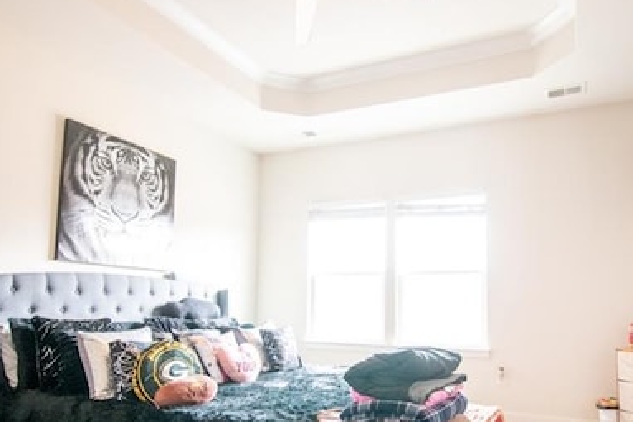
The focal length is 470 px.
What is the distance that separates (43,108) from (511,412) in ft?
14.2

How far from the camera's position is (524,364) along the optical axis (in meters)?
3.89

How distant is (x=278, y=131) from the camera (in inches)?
193

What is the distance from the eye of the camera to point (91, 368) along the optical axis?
8.31ft

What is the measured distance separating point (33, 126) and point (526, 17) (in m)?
3.45

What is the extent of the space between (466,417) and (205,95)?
3244 mm

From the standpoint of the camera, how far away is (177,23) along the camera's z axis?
11.9 ft

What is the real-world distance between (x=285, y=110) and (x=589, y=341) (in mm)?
3345

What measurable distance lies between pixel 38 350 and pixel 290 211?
3006 mm

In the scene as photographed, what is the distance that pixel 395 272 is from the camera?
184 inches

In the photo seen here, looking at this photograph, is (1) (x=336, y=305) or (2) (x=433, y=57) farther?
(1) (x=336, y=305)

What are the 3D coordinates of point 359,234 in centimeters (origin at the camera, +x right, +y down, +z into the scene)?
(48, 26, 499)

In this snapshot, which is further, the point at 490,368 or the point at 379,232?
the point at 379,232

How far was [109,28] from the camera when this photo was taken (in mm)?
3305

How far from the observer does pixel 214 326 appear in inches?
141

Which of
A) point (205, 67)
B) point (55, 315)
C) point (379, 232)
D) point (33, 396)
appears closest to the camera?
point (33, 396)

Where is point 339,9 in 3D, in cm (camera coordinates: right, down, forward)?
(18, -135, 335)

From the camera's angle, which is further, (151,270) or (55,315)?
(151,270)

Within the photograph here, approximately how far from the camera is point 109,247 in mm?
3755

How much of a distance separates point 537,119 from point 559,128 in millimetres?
206

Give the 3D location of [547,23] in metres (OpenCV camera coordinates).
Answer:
(1.66, -1.31, 3.36)

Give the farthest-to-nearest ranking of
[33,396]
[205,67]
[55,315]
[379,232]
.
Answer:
1. [379,232]
2. [205,67]
3. [55,315]
4. [33,396]

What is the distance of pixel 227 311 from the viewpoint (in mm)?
4674
